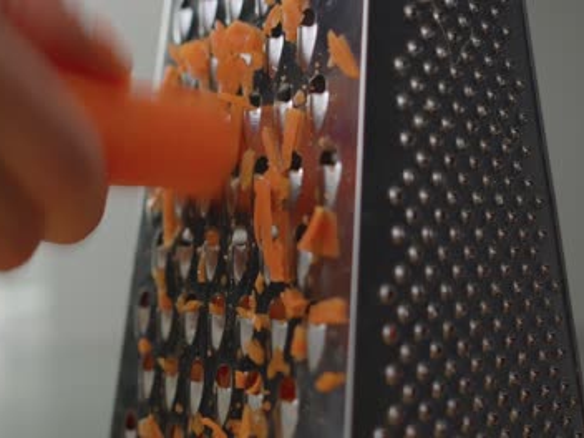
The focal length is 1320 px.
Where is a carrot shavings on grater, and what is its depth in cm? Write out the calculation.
Location: (342, 55)
Opposite edges: (329, 30), (355, 78)
Apparent size = √((355 - 329)² + (78 - 30)²) = 55 px
Physical size ≈ 1.1 cm
Depth = focal length × physical size / apparent size = 1320 × 1.1 / 55 = 26.4 cm
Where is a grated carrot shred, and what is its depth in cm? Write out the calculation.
Location: (168, 218)
Opposite edges: (166, 189), (170, 246)
Apparent size = √((170 - 166)² + (246 - 189)²) = 57 px
Physical size ≈ 1.4 cm
Depth = focal length × physical size / apparent size = 1320 × 1.4 / 57 = 32.4 cm
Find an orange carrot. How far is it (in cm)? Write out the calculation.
Location: (158, 136)
Opposite edges: (62, 75), (233, 166)
Apparent size = √((233 - 62)² + (166 - 75)²) = 194 px
Physical size ≈ 3.8 cm
Depth = focal length × physical size / apparent size = 1320 × 3.8 / 194 = 25.9 cm
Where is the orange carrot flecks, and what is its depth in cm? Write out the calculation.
Location: (262, 213)
Opposite edges: (261, 176), (262, 248)
Apparent size = √((262 - 261)² + (248 - 176)²) = 72 px
Physical size ≈ 1.5 cm
Depth = focal length × physical size / apparent size = 1320 × 1.5 / 72 = 27.5 cm
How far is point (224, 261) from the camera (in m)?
0.293
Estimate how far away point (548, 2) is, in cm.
41.2
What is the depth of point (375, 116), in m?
0.253
